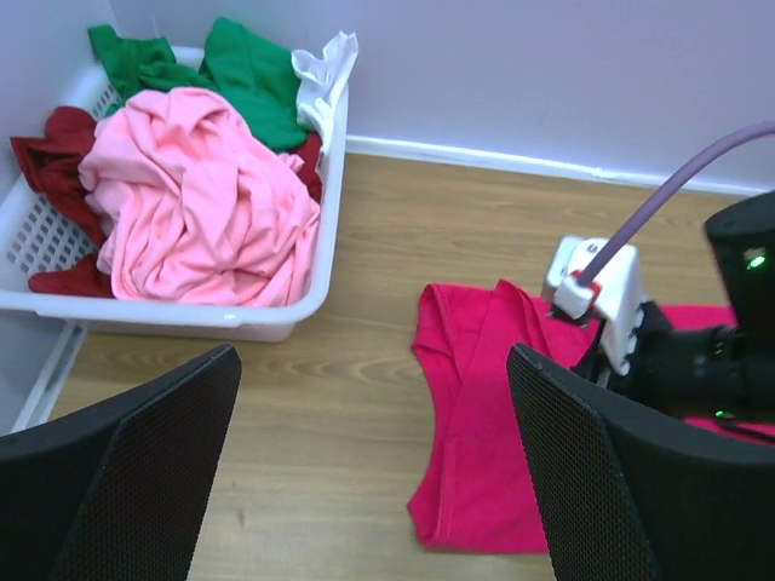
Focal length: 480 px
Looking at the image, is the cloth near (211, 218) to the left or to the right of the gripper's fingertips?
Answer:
Left.
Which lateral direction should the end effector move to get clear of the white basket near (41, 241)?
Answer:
Right.
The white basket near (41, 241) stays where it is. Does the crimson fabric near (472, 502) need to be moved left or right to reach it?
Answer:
Left.
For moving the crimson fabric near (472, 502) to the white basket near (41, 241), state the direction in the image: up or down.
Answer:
Up.
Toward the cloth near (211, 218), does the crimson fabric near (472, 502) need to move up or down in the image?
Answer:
Up.
